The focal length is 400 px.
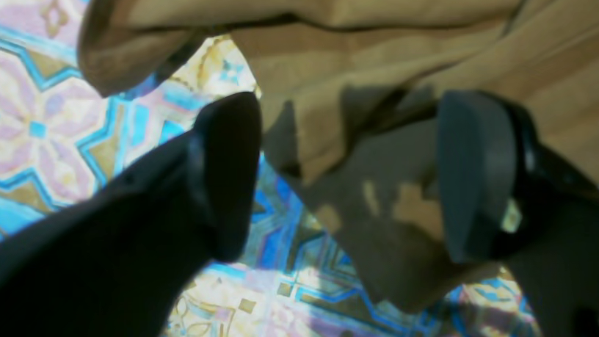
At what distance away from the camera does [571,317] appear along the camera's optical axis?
0.221ft

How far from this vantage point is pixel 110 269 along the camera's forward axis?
2.74 inches

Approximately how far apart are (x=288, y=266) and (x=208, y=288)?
4.6 cm

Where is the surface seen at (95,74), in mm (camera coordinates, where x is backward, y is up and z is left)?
(-174, 39, 82)

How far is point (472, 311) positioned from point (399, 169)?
0.092 meters

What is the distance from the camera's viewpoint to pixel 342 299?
8.61 inches

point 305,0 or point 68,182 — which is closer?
point 305,0

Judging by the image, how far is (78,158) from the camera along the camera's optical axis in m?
0.224

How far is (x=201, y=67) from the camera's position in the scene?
199mm

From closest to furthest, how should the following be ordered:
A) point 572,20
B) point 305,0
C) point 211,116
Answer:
point 211,116 < point 572,20 < point 305,0

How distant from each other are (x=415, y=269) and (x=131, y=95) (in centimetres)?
16.4

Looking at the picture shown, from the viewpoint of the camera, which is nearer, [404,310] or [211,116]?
[211,116]

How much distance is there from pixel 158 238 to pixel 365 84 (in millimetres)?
118

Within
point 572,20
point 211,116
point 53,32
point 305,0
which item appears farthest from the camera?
point 53,32

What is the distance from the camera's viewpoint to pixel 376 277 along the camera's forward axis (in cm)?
19.6

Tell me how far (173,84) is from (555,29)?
172 mm

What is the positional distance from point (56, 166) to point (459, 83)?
20.5 centimetres

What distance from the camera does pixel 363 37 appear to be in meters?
0.177

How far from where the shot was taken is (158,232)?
8.0cm

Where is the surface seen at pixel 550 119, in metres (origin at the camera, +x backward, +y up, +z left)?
(-0.152, 0.020, -0.105)

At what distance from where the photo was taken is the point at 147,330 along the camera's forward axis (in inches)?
3.11

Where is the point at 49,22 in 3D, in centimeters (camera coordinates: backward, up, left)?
(-20.7, 7.1, 11.8)
